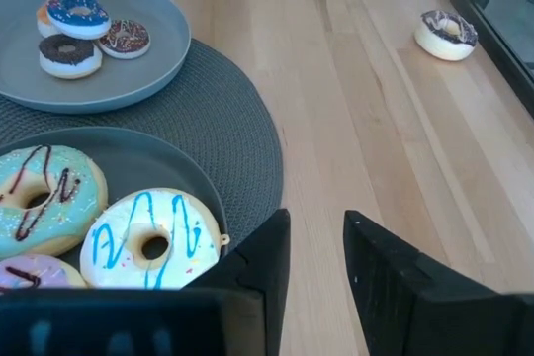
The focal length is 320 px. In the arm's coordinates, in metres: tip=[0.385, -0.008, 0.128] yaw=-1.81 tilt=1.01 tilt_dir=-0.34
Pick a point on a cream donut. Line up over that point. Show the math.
Cream donut: pixel (150, 237)
Going straight down, the gripper lands at: (275, 322)
Offset right in the picture ≈ -0.087 m
Offset up in the picture ≈ 0.044 m
Picture right, in the arm's axes = (cos(yaw), sin(yaw)) = (cos(-1.81), sin(-1.81)) = (-0.237, -0.972)
Picture up, in the arm's axes = (-sin(yaw), cos(yaw)) = (0.972, -0.237)
Move = offset right × picture right + offset up × picture up = -0.087 × (-0.237, -0.972) + 0.044 × (0.972, -0.237) = (0.063, 0.074) m
Goal = tip + move = (0.385, -0.008) + (0.063, 0.074) = (0.448, 0.066) m
Length of the move = √(0.063² + 0.074²) = 0.097 m
Lined up to begin with (within 0.02 m)? 0.097 ≥ 0.02, so no
